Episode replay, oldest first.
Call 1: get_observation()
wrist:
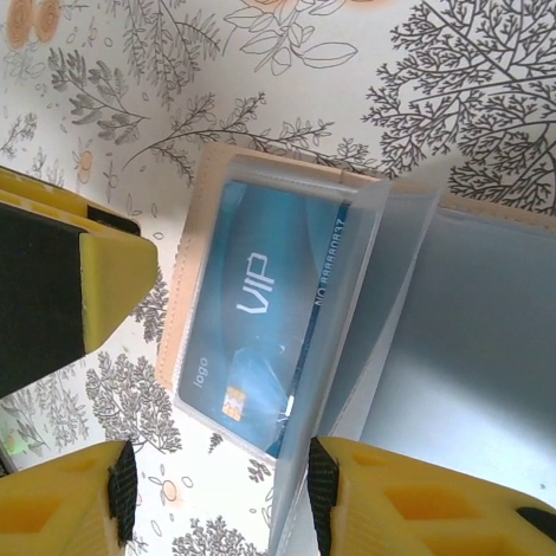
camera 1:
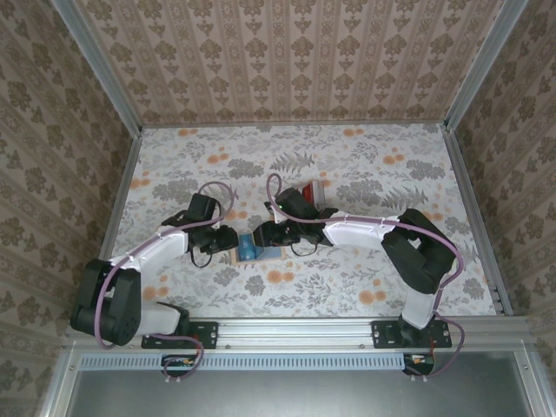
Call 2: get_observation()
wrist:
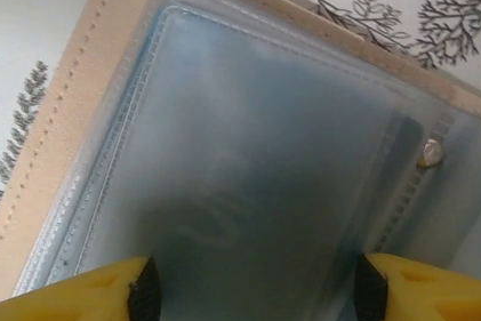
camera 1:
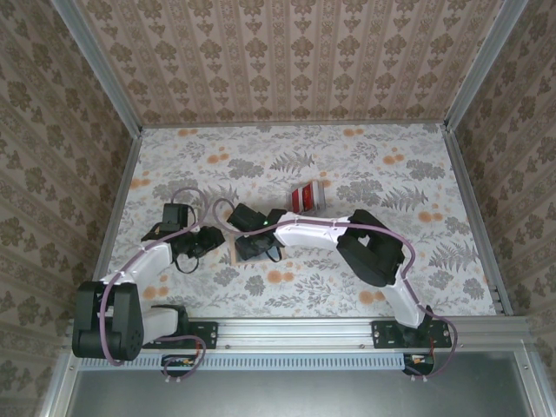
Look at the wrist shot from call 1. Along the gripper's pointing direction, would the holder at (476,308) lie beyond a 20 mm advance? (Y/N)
Y
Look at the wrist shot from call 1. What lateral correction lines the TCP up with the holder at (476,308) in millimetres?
right 69 mm
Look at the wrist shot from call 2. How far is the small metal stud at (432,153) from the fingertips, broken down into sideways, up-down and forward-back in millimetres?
right 35 mm; up 25 mm; forward 8 mm
